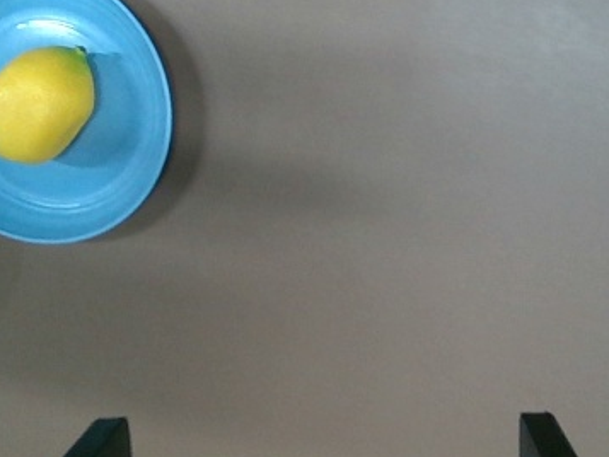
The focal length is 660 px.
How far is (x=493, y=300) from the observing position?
47.7 cm

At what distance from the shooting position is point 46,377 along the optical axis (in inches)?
22.06

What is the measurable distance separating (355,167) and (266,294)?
11.9 centimetres

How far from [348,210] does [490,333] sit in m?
0.139

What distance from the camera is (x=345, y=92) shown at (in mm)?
457

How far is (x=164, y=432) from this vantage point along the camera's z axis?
55.5 cm

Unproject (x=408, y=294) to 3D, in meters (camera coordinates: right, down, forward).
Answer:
(0.078, 0.048, 0.487)

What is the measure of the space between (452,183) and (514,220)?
5.2 centimetres

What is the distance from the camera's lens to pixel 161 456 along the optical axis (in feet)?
1.842

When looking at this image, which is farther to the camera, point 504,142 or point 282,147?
point 282,147

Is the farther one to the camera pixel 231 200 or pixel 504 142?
pixel 231 200

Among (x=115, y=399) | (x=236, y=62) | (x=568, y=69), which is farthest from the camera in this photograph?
(x=115, y=399)

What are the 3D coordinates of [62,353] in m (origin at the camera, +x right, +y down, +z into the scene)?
(-0.190, 0.098, 0.552)

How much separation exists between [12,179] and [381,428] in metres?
0.334

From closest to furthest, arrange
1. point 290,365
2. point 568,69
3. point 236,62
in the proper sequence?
point 568,69
point 236,62
point 290,365

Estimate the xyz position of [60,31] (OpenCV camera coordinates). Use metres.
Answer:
(-0.170, -0.138, 0.470)

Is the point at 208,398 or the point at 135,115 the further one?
the point at 208,398

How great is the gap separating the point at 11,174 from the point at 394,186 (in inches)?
11.07

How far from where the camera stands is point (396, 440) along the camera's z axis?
0.521 m

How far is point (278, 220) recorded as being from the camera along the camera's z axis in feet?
1.609

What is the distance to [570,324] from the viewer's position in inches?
18.56

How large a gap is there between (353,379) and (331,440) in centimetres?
5.7

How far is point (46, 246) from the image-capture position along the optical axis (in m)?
0.529
